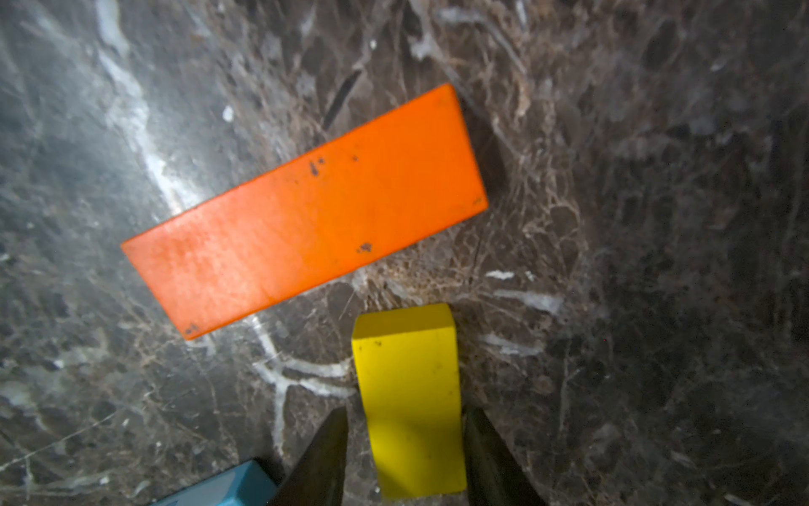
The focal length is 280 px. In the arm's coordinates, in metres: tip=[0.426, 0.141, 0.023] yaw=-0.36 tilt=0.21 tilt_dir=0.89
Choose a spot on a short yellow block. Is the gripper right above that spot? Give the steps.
Short yellow block: pixel (408, 394)
Spot straight below the gripper: (402, 422)
Offset right in the image ≈ 0.001 m
Offset up in the image ≈ 0.017 m
Image right, in the arm's axes = (cos(yaw), sin(yaw)) = (cos(-0.36), sin(-0.36)) = (0.936, -0.352)
Image up, in the arm's axes = (-sin(yaw), cos(yaw)) = (0.352, 0.936)
Move = offset right × image right + offset up × image up = 0.001 × (0.936, -0.352) + 0.017 × (0.352, 0.936) = (0.007, 0.016) m
Goal = tip + move = (0.426, 0.141) + (0.007, 0.016) = (0.433, 0.157) m
Distance to move = √(0.007² + 0.016²) = 0.017 m
Lined up (within 0.02 m)? 0.017 < 0.02, so yes
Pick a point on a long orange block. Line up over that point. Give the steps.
Long orange block: pixel (306, 209)
Spot straight below the gripper: (402, 422)
Offset right in the image ≈ -0.024 m
Offset up in the image ≈ 0.067 m
Image right, in the arm's axes = (cos(yaw), sin(yaw)) = (cos(-0.36), sin(-0.36)) = (0.936, -0.352)
Image up, in the arm's axes = (-sin(yaw), cos(yaw)) = (0.352, 0.936)
Move = offset right × image right + offset up × image up = -0.024 × (0.936, -0.352) + 0.067 × (0.352, 0.936) = (0.001, 0.071) m
Goal = tip + move = (0.426, 0.141) + (0.001, 0.071) = (0.427, 0.212) m
Distance to move = √(0.001² + 0.071²) = 0.071 m
Lined up to begin with (within 0.02 m)? 0.071 ≥ 0.02, so no
